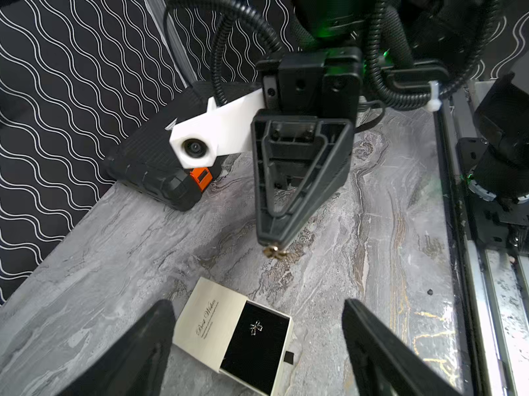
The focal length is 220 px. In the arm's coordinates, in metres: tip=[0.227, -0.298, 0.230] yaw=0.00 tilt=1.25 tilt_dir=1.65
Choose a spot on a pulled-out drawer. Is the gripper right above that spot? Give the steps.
Pulled-out drawer: pixel (248, 349)
Spot straight below the gripper: (307, 377)
Gap right in the image ≈ -0.062 m
Gap up in the image ≈ 0.024 m
Image right, in the arm's axes = (cos(yaw), sin(yaw)) = (cos(0.00), sin(0.00)) = (1.000, 0.000)
Image up, in the arm's axes = (-sin(yaw), cos(yaw)) = (0.000, 1.000)
Move = gap right · image right + gap up · image up = -0.062 · (1.000, 0.000) + 0.024 · (0.000, 1.000) = (-0.062, 0.024) m
Goal = tip + move = (0.227, -0.298) + (-0.062, 0.024) = (0.165, -0.274) m
Distance to move = √((-0.062)² + 0.024²) = 0.066 m
Lined up (within 0.02 m)? 0.066 ≥ 0.02, so no
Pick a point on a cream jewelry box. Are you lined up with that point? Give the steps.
Cream jewelry box: pixel (211, 323)
Spot straight below the gripper: (307, 377)
Gap right in the image ≈ -0.109 m
Gap up in the image ≈ 0.049 m
Image right, in the arm's axes = (cos(yaw), sin(yaw)) = (cos(0.00), sin(0.00)) = (1.000, 0.000)
Image up, in the arm's axes = (-sin(yaw), cos(yaw)) = (0.000, 1.000)
Move = gap right · image right + gap up · image up = -0.109 · (1.000, 0.000) + 0.049 · (0.000, 1.000) = (-0.109, 0.049) m
Goal = tip + move = (0.227, -0.298) + (-0.109, 0.049) = (0.118, -0.249) m
Distance to move = √((-0.109)² + 0.049²) = 0.120 m
Lined up (within 0.02 m)? 0.120 ≥ 0.02, so no
